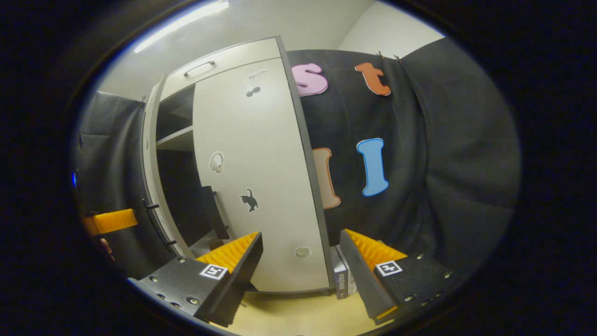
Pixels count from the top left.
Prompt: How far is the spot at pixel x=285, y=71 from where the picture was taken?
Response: ~29.4 centimetres

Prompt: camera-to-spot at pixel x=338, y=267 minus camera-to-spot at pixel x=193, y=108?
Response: ~5.8 centimetres

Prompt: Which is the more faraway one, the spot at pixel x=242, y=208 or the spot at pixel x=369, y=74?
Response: The spot at pixel x=369, y=74

